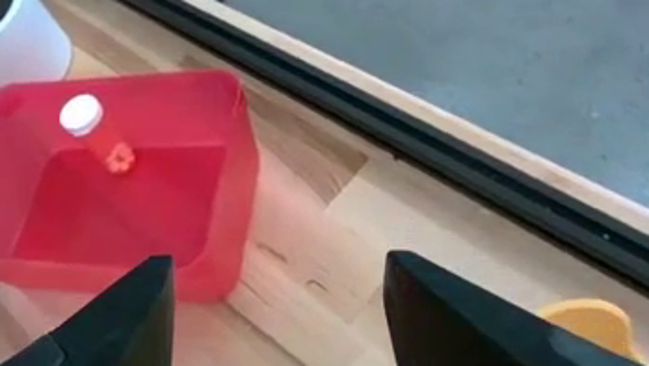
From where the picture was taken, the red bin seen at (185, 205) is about 38.4 cm away.
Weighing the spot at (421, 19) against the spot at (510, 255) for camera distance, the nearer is the spot at (510, 255).
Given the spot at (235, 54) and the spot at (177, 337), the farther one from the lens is the spot at (235, 54).
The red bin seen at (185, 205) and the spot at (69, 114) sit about 9.2 cm from each other.
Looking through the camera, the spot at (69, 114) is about 35.8 cm away.
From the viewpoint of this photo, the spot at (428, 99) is 137.8 cm away.
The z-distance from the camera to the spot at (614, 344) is 24.3 cm.
